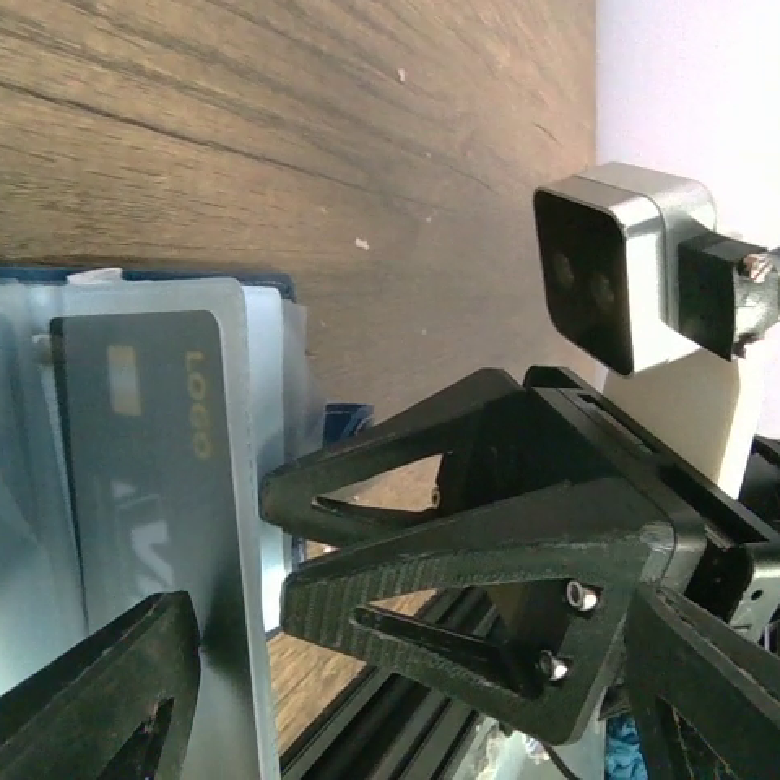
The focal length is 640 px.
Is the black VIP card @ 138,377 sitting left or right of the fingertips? left
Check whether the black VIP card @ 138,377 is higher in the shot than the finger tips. yes
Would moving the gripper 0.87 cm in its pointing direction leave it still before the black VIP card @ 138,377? yes
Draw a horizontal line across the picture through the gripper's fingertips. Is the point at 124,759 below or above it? below
